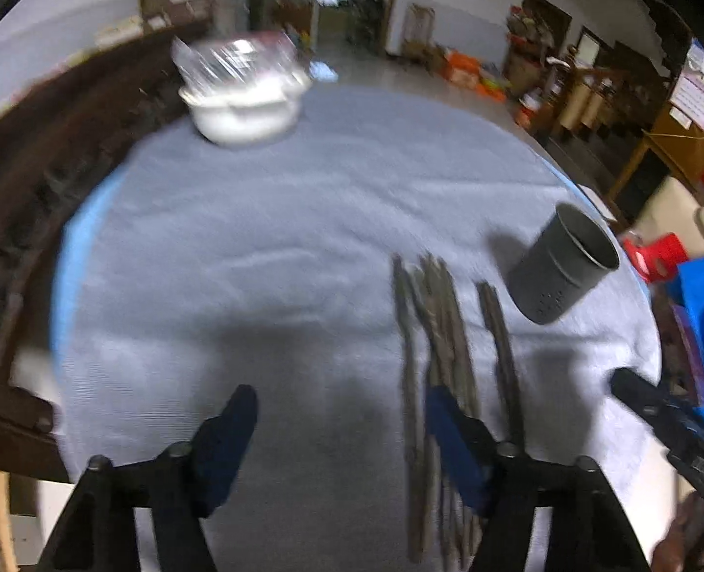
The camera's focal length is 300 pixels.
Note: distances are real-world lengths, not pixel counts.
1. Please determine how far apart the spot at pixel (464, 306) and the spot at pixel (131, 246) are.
34.0cm.
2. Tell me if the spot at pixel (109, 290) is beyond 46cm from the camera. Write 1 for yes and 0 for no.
0
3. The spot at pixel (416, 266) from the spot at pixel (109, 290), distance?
30.0cm.
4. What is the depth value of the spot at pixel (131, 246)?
25.2cm.
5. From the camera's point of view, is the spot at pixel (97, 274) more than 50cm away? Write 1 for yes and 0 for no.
0
